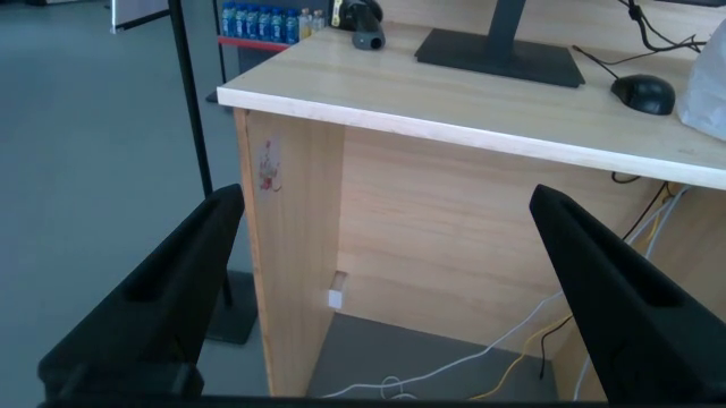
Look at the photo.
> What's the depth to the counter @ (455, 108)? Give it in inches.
15.2 inches.
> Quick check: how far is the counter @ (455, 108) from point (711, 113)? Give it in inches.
10.5 inches.
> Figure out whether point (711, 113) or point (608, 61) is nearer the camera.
Point (711, 113).
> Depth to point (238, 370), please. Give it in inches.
43.0 inches.
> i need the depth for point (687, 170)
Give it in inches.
12.5 inches.
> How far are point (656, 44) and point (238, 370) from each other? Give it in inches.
49.7 inches.
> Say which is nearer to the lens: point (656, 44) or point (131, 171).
Point (656, 44).
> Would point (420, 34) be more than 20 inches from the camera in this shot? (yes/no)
Yes.
